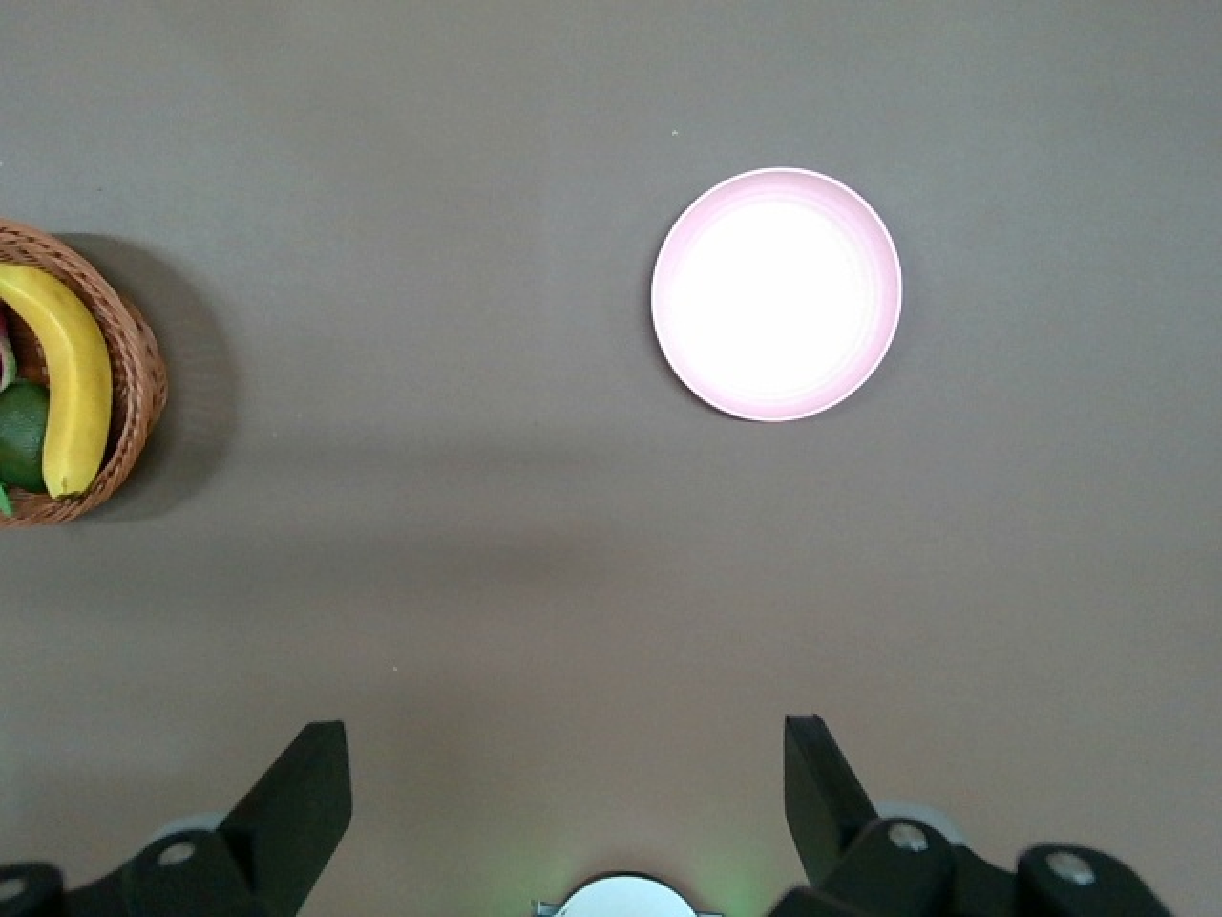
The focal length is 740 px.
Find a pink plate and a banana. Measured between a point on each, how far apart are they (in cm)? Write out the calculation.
Pink plate: at (778, 287), depth ≈ 59.4 cm
Banana: at (58, 316), depth ≈ 56.9 cm
Difference in the image plane ≈ 56.5 cm
Depth difference = 59.4 - 56.9 = 2.5 cm
Total distance = √(difference in the image plane² + depth difference²) = √(56.5² + 2.5²) = 56.6 cm
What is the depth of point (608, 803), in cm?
69.5
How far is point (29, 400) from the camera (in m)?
0.591
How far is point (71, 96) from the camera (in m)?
0.603
